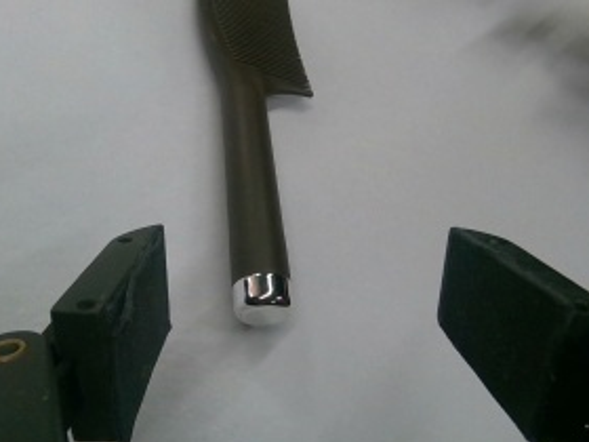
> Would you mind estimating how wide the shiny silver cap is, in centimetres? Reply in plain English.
About 1.7 centimetres.
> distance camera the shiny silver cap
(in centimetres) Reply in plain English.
Estimated at 14.0 centimetres.
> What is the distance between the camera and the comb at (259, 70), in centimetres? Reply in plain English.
20.4 centimetres.
